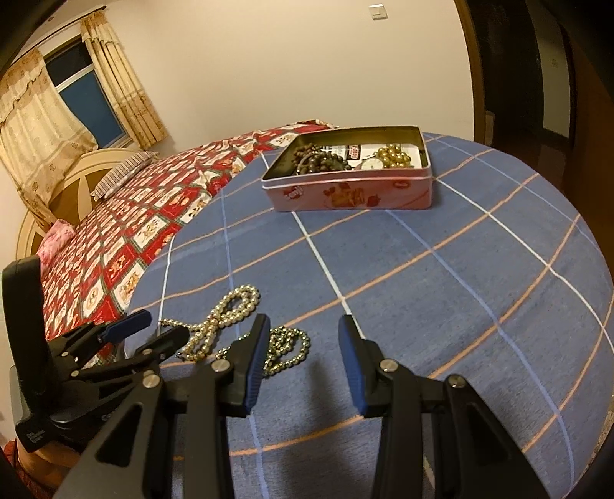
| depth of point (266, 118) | 157.3 cm. |
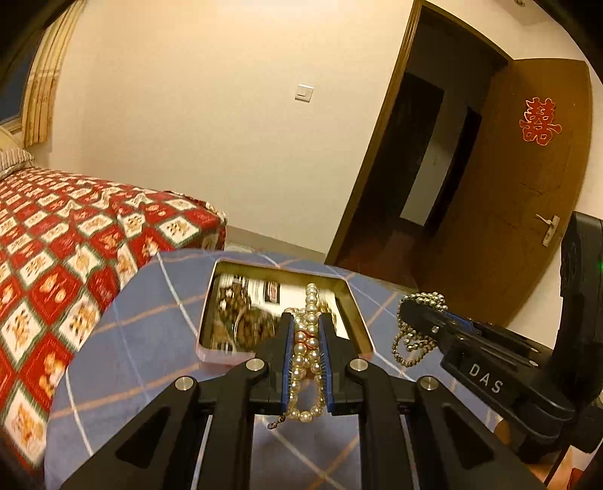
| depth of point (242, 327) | 23.9 cm. |
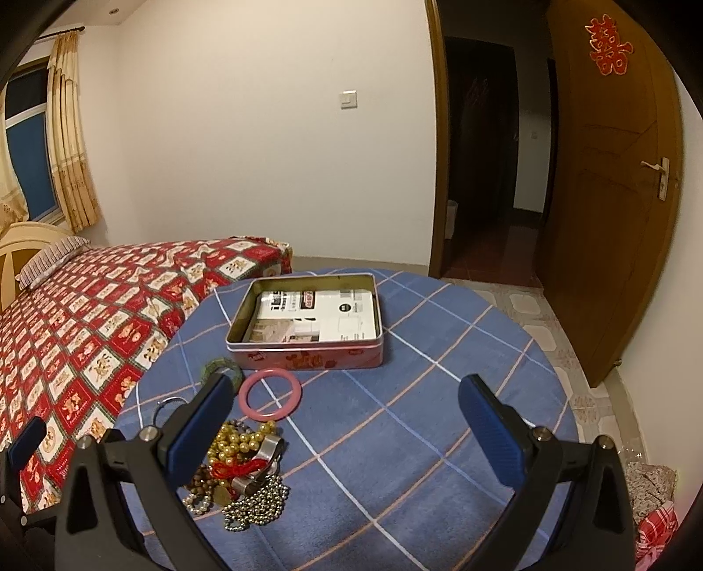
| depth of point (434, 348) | 34.0 cm. |
